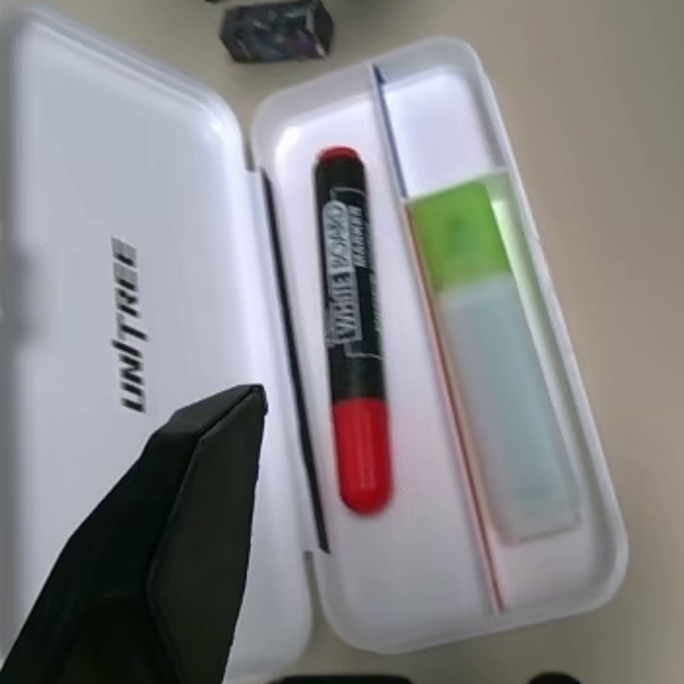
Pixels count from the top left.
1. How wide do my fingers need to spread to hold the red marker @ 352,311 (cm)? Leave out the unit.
1.6
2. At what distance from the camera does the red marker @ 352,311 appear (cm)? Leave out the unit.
24.1
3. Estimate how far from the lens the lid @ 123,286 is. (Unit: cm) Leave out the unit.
21.8
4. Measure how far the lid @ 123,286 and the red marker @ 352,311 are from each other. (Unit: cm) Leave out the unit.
6.7
